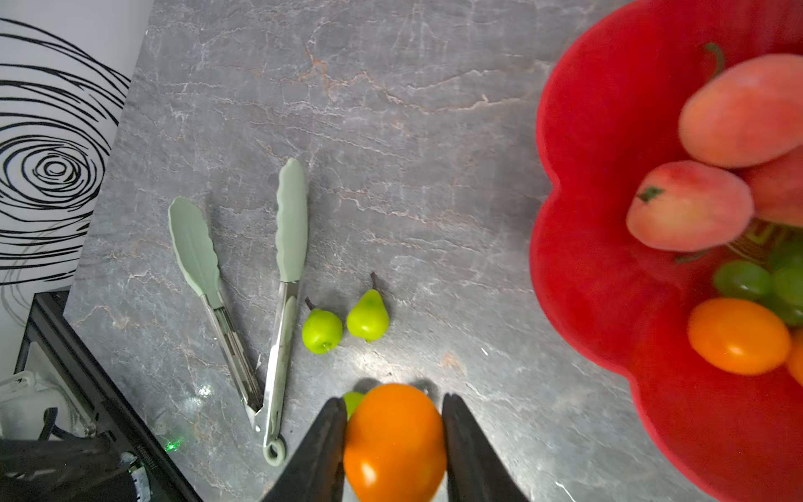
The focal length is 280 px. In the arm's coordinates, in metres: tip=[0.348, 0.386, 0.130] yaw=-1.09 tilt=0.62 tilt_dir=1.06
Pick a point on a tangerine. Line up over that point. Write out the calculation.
Tangerine: pixel (395, 439)
Going straight down, the gripper lands at: (395, 411)
Offset right in the image ≈ 0.006 m
Offset up in the image ≈ 0.001 m
Image right, in the arm's axes = (cos(yaw), sin(yaw)) = (cos(-1.09), sin(-1.09)) = (0.462, -0.887)
Image up, in the arm's axes = (-sin(yaw), cos(yaw)) = (0.887, 0.462)
Move = offset right × image right + offset up × image up = 0.006 × (0.462, -0.887) + 0.001 × (0.887, 0.462) = (0.004, -0.005) m
New position = tip + move = (0.348, 0.386) + (0.004, -0.005) = (0.352, 0.381) m
Distance to move = √(0.004² + (-0.005)²) = 0.006 m
Lined up already (within 0.02 m)? 0.006 < 0.02, so yes
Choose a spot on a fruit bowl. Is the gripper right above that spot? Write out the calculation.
Fruit bowl: pixel (607, 268)
Going straight down, the gripper lands at: (395, 411)
Offset right in the image ≈ 0.088 m
Offset up in the image ≈ 0.045 m
Image right, in the arm's axes = (cos(yaw), sin(yaw)) = (cos(-1.09), sin(-1.09)) = (0.462, -0.887)
Image up, in the arm's axes = (-sin(yaw), cos(yaw)) = (0.887, 0.462)
Move = offset right × image right + offset up × image up = 0.088 × (0.462, -0.887) + 0.045 × (0.887, 0.462) = (0.081, -0.057) m
New position = tip + move = (0.348, 0.386) + (0.081, -0.057) = (0.429, 0.329) m
Distance to move = √(0.081² + (-0.057)²) = 0.099 m
Lined up (within 0.02 m)? 0.099 ≥ 0.02, so no
